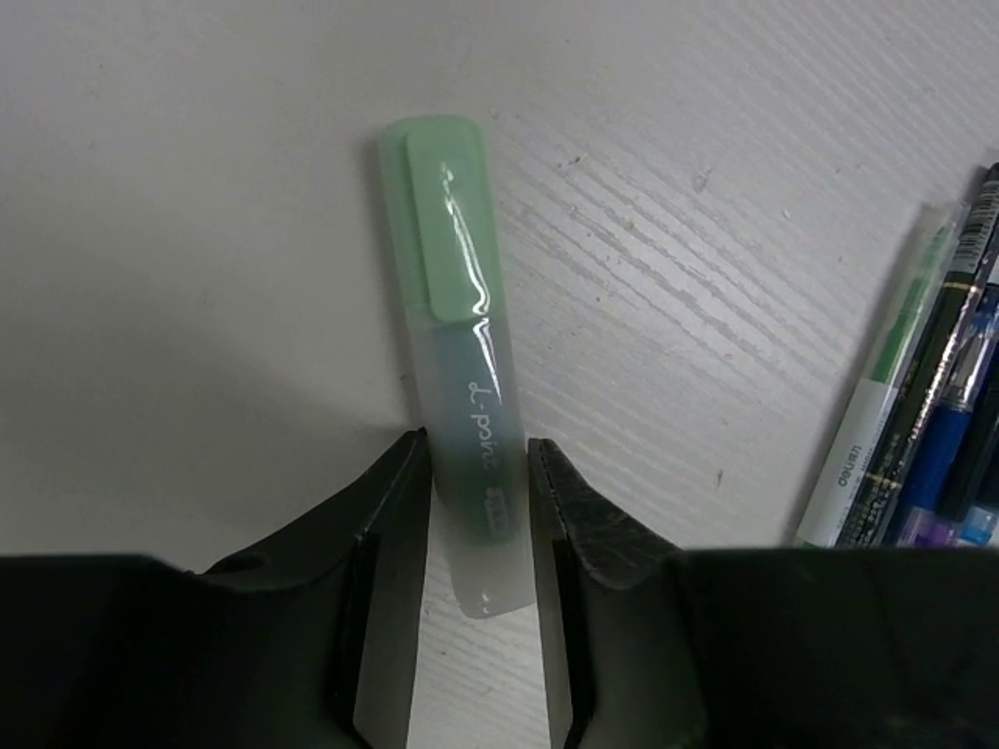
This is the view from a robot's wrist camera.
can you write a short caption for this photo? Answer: a robot gripper reaches around a marker on a pale tabletop, with a bunch of pens off to the right.
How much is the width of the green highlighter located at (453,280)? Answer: 0.9 inches
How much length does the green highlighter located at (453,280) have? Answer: 4.8 inches
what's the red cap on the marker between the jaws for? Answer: the cap is green, not red
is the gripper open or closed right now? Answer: it's partly open, with its jaws on either side of the marker.
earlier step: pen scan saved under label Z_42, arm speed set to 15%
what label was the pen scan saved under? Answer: the pen scan was saved under Z_42.
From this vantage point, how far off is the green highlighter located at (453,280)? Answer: 5.3 inches
